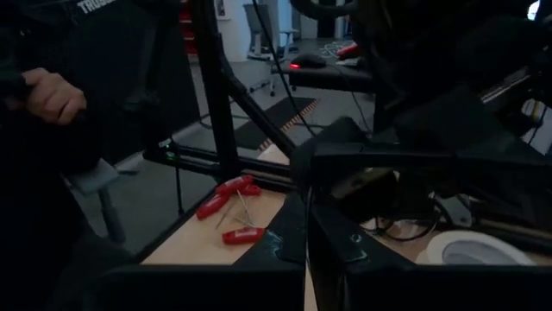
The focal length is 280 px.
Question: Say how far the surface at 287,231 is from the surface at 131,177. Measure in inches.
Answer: 90.2 inches

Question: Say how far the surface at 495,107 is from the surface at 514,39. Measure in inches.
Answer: 1.0 inches

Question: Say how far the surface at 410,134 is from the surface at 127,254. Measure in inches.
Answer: 19.3 inches

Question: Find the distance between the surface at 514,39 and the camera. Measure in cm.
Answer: 10.6 centimeters

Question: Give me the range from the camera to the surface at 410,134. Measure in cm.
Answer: 10.9 centimeters

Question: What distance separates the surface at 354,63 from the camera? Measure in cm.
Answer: 86.4 centimeters

